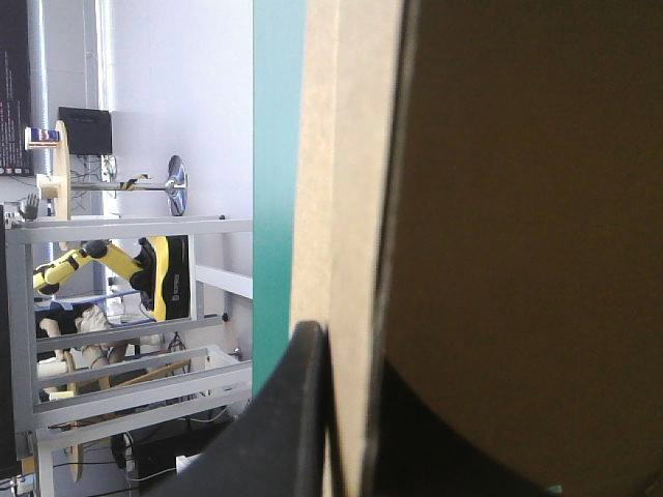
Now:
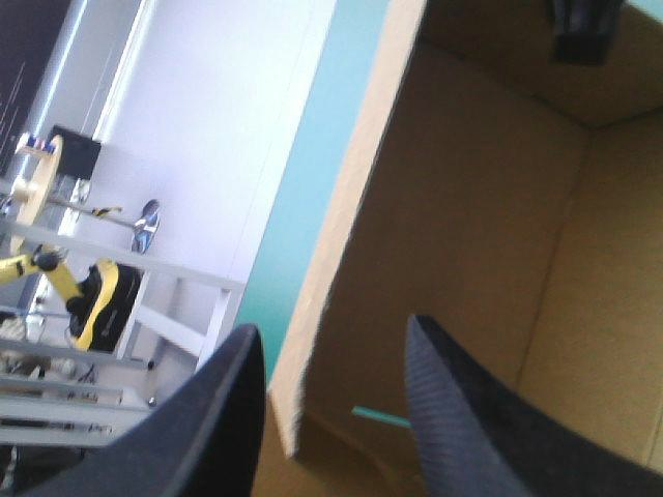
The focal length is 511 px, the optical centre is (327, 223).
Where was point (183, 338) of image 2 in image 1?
[244, 286]
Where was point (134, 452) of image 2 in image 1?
on the gripper
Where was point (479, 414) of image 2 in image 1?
on the gripper
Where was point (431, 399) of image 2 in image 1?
on the gripper
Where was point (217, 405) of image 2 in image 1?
on the gripper
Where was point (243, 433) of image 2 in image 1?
on the gripper
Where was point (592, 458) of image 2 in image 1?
on the gripper
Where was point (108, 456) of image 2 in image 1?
on the gripper
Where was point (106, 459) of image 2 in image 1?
on the gripper
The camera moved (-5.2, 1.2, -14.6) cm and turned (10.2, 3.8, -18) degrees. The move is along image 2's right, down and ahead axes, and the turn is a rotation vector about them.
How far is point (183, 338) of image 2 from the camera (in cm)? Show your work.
Match in image 1: (244, 286)
Lens distortion: small
With the camera's turn undone = (244, 286) rotated by (-10.2, -3.8, 18) degrees = (175, 345)
Parallax in x = 175 - 183 = -8 px, too small to triangulate
Depth by eye: about 332.9 cm
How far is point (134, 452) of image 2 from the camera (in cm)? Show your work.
Match in image 1: it moves with the camera, so can't triangulate
Depth by eye: about 7.0 cm
